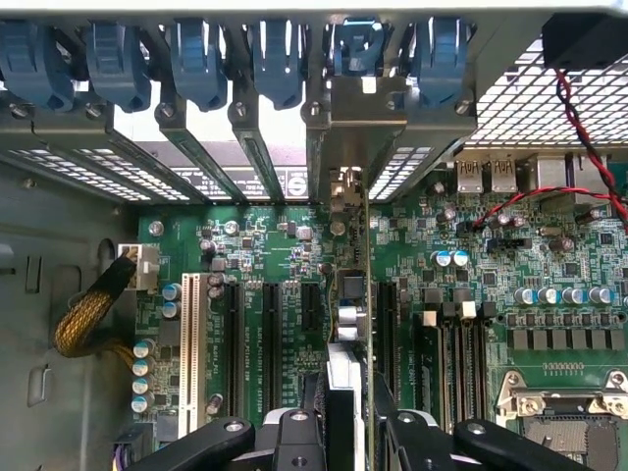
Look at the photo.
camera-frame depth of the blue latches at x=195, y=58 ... 9.1 cm
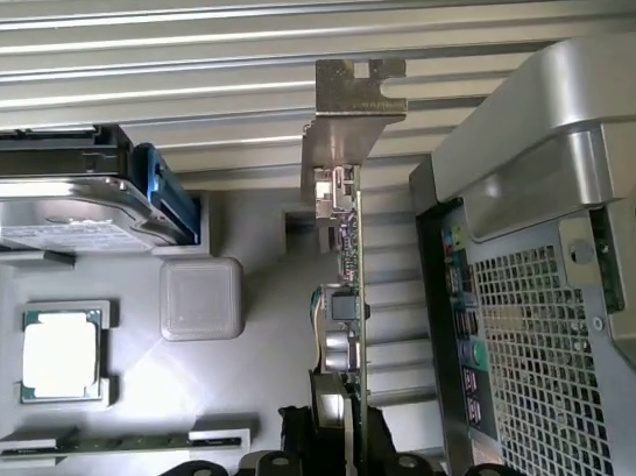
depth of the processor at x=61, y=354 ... 26.6 cm
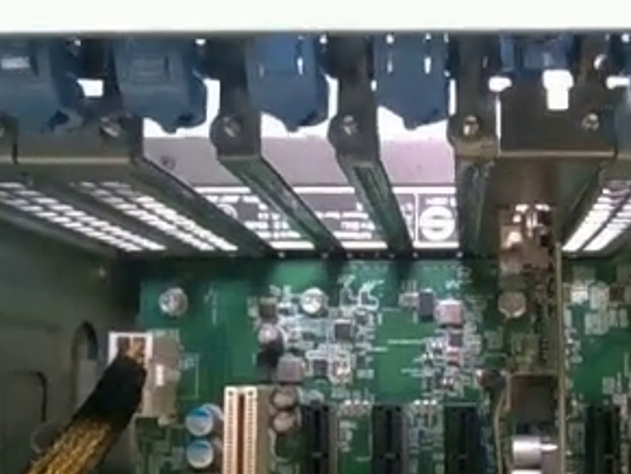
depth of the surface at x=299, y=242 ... 26.1 cm
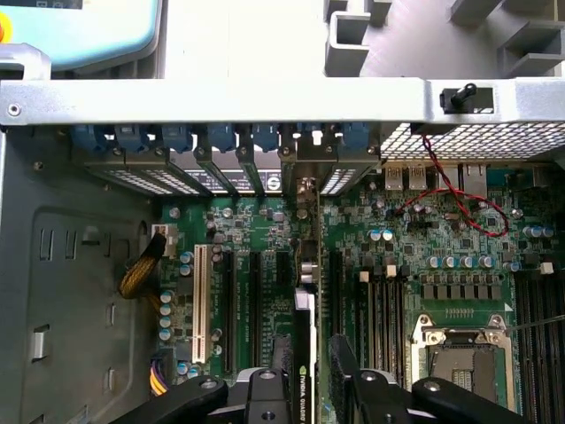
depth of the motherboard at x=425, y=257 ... 27.2 cm
